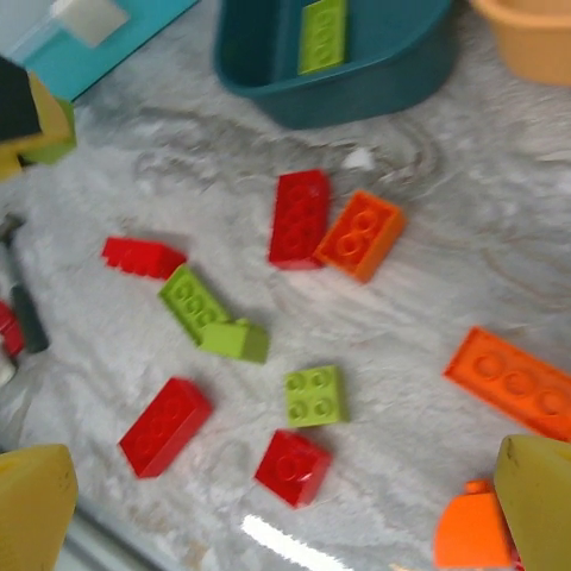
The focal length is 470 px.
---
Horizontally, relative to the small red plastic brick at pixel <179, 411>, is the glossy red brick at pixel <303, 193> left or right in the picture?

Right

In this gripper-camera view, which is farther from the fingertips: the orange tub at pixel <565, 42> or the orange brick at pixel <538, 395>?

The orange tub

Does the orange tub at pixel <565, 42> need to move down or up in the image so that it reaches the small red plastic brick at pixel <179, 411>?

Down

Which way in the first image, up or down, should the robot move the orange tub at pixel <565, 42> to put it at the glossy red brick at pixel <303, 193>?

Down

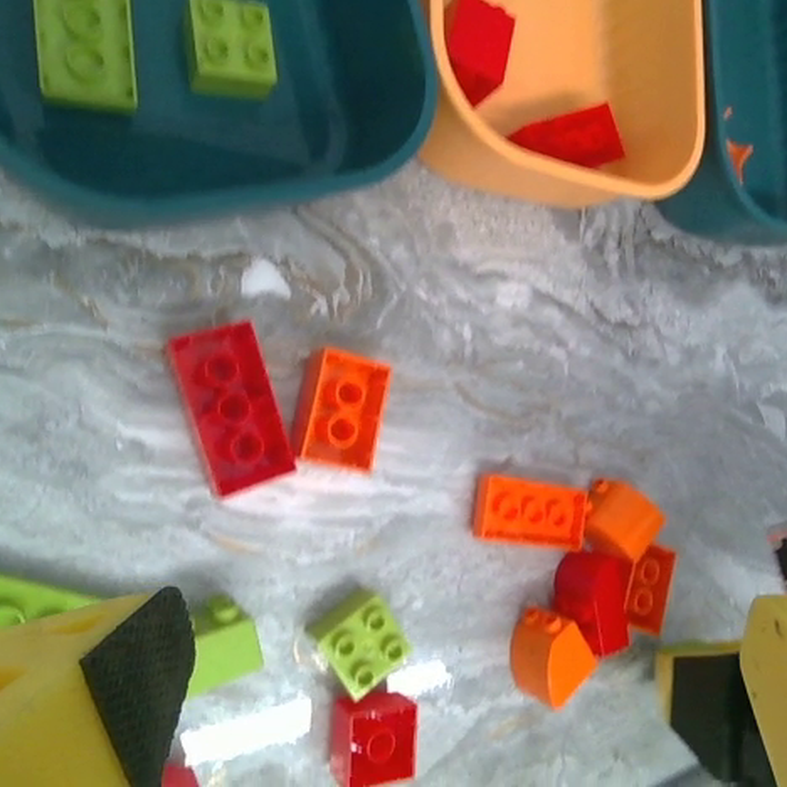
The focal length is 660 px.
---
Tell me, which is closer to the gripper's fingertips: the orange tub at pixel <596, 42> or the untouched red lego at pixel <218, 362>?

The untouched red lego

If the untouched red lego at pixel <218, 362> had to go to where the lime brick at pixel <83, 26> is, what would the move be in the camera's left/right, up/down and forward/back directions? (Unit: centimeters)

4.7 cm left, then 12.5 cm up, then 1.2 cm back

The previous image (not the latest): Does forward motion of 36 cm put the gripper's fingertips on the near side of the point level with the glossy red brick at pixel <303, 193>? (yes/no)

No

